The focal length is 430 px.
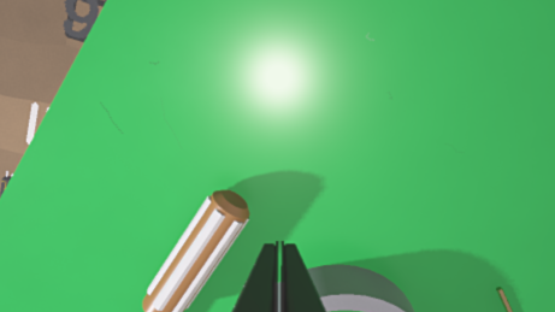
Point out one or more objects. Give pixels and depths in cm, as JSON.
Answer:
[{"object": "screwdriver", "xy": [189, 265], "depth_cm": 19.6}]

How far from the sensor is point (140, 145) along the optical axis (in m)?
0.20

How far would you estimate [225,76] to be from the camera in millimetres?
189

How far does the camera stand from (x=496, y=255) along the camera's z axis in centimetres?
22.4

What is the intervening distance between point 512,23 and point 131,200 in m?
0.19

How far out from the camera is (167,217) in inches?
8.30

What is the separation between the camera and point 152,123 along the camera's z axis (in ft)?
0.64

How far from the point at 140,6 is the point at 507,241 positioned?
0.685 ft

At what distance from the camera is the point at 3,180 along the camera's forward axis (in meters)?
0.20

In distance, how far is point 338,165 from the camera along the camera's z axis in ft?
0.67

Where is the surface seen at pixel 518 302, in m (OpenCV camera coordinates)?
(0.129, 0.079, 0.234)

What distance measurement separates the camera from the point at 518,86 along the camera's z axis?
0.20m

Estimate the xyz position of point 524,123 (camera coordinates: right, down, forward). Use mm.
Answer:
(115, -15, 201)
